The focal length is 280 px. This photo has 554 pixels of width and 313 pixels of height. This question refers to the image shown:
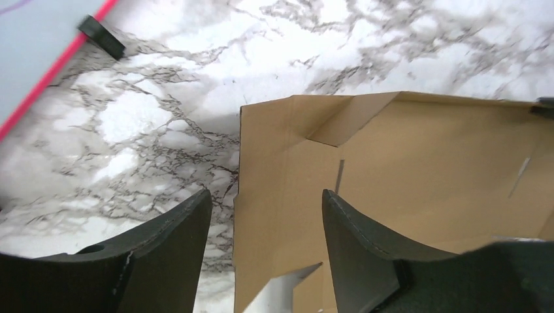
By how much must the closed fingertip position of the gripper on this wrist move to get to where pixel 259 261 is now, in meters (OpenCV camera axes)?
(-0.011, 0.070, 0.097)

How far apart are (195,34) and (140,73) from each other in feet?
0.20

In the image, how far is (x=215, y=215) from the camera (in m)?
0.27

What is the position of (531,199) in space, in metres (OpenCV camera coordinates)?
(0.362, 0.058, 0.402)

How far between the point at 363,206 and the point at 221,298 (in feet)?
0.58

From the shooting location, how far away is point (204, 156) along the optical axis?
0.27m

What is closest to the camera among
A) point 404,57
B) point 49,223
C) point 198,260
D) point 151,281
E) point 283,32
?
point 151,281

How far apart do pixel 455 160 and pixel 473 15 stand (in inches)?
7.91

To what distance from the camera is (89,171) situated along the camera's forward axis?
0.772 feet

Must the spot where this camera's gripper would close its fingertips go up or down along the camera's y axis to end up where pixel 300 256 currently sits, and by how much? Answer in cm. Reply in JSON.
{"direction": "down", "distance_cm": 8.3}

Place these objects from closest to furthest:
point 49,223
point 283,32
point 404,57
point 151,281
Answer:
point 151,281
point 49,223
point 283,32
point 404,57

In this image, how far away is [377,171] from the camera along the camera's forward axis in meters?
0.30

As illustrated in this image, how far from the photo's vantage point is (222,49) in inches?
10.46

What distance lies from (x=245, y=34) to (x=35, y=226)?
0.24 meters

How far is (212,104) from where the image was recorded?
0.871 feet

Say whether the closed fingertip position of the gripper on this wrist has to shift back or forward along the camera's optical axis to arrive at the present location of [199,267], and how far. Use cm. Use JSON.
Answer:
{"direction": "back", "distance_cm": 2.6}

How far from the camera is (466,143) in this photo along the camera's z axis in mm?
324

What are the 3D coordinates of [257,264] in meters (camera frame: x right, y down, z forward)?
(-0.020, 0.090, 0.243)

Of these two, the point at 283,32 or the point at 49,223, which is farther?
the point at 283,32

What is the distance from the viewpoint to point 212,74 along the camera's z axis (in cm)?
26.4

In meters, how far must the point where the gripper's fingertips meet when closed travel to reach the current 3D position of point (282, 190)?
0.11

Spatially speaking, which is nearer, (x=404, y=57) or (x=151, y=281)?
(x=151, y=281)

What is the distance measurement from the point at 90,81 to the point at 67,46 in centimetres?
3.5

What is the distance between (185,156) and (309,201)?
0.13 metres

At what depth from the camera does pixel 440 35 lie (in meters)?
0.35

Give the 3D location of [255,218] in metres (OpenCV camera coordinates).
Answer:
(-0.020, 0.048, 0.231)

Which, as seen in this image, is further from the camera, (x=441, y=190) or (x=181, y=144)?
(x=441, y=190)
